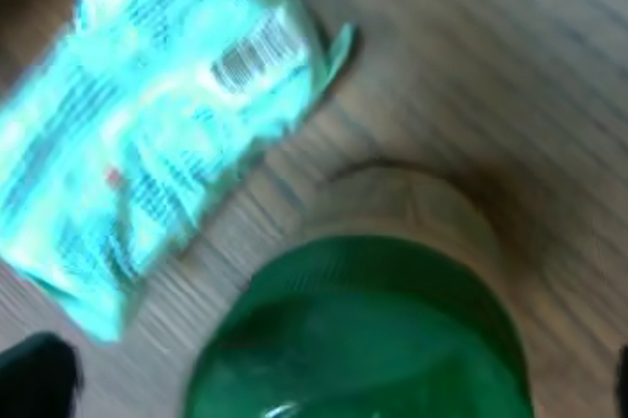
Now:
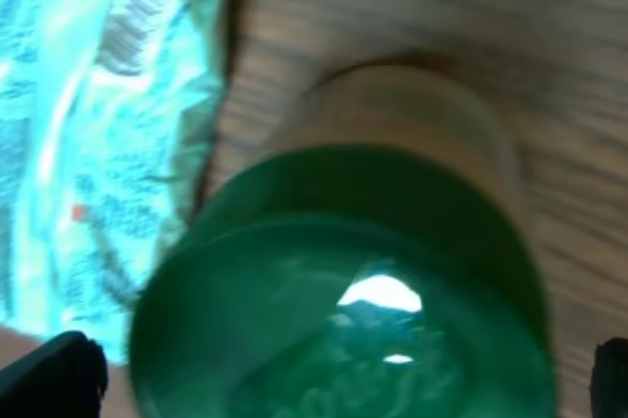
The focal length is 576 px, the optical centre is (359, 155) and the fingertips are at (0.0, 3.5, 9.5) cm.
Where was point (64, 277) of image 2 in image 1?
[74, 229]
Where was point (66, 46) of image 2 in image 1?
[195, 46]
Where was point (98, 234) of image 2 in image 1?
[122, 203]
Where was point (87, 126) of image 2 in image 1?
[165, 111]
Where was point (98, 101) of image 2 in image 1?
[188, 97]
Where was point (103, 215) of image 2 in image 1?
[136, 188]
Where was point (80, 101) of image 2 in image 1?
[175, 91]
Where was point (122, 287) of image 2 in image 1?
[119, 257]
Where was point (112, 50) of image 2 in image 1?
[230, 67]
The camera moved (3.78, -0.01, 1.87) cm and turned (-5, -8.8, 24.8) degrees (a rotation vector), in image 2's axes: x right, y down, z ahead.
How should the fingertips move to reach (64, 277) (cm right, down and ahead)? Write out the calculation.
In image 1: (74, 229)
Lens distortion: small
Corrected for the turn = (74, 229) rotated by (5, 8.8, -24.8) degrees = (220, 264)
Parallax in x = 220 - 64 = 156 px
Pixels from centre = 220 - 359 = -139 px
Depth = (focal length * move right - pixels from centre * move ahead) / parallax = (576 * 3.78 - (-139) * 1.87) / 156 = (2177.28 - (-259.93)) / 156 = 2437.21 / 156 = 15.6 cm
Right of the camera = (x - centre x) * depth / focal length = (64 - 359) * 15.6 / 576 = -8.0 cm
Down from the camera = (y - centre y) * depth / focal length = (277 - 155) * 15.6 / 576 = 3.3 cm
Offset = (right, down, depth) - fingertips = (-8.0, 3.3, 15.6) - (0.0, 3.5, 9.5) = (-8.0, -0.2, 6.1) cm
Would the fingertips close on that exact spot? no
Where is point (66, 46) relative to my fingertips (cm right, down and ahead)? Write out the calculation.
In image 1: (195, 46)
Lens distortion: small
Corrected for the turn = (195, 46) rotated by (5, 8.8, -24.8) degrees = (243, 59)
Parallax in x = 243 - 66 = 177 px
Pixels from centre = 243 - 359 = -116 px
Depth = (focal length * move right - pixels from centre * move ahead) / parallax = (576 * 3.78 - (-116) * 1.87) / 177 = (2177.28 - (-216.92)) / 177 = 2394.2 / 177 = 13.5 cm
Right of the camera = (x - centre x) * depth / focal length = (66 - 359) * 13.5 / 576 = -6.9 cm
Down from the camera = (y - centre y) * depth / focal length = (46 - 155) * 13.5 / 576 = -2.6 cm
Offset = (right, down, depth) - fingertips = (-6.9, -2.6, 13.5) - (0.0, 3.5, 9.5) = (-6.9, -6.1, 4.0) cm
Would the fingertips close on that exact spot? no
